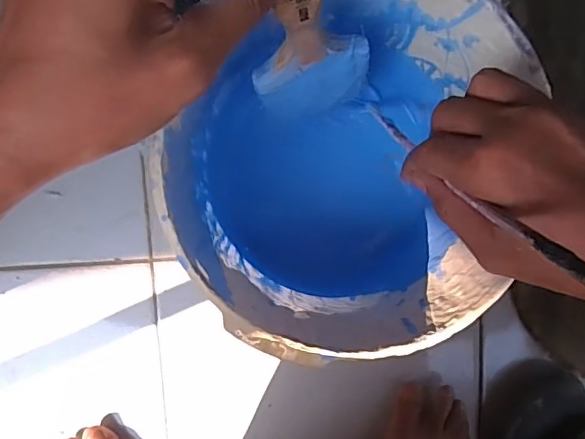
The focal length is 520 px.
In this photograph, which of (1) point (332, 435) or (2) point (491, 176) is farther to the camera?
(1) point (332, 435)

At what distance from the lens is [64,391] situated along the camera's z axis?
1.533ft

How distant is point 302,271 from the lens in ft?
1.47

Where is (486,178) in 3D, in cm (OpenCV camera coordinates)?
(7.8, -1.6, 20.9)

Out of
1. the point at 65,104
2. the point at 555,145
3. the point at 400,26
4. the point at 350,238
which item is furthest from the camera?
the point at 350,238

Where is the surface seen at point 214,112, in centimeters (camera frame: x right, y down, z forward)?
(-5.4, -7.3, 36.7)

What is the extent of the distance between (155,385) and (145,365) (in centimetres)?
2.1

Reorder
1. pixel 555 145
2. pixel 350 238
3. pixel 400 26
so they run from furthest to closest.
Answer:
1. pixel 350 238
2. pixel 400 26
3. pixel 555 145

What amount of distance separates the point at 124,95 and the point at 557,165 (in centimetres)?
15.8

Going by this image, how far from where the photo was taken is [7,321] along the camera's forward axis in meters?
0.46

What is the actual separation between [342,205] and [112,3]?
29.9 cm

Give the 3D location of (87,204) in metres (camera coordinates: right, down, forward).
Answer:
(-0.185, -0.012, 0.468)

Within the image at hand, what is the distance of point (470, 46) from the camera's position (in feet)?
1.01

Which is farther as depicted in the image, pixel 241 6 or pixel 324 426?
pixel 324 426

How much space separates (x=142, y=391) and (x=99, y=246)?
142 millimetres

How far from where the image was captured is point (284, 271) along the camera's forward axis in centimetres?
44.4

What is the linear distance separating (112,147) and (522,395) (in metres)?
0.44

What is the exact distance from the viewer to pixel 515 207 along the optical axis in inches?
8.03

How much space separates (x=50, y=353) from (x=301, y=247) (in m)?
0.25

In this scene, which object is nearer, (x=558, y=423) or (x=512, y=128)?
(x=512, y=128)

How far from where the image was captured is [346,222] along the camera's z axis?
441 millimetres

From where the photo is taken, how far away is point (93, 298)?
0.46 m

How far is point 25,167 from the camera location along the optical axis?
0.17 meters
